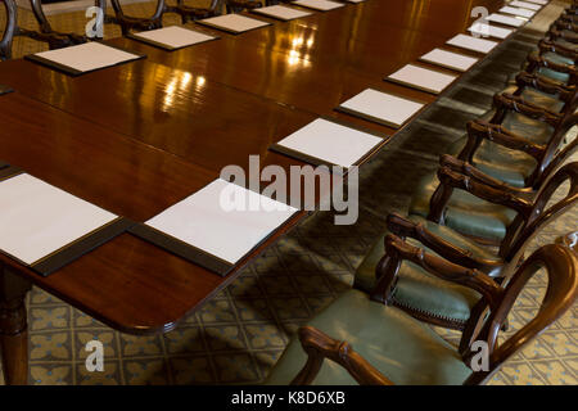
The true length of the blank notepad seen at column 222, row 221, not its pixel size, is 0.4 meters.
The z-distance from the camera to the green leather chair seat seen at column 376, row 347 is 2.4 meters.
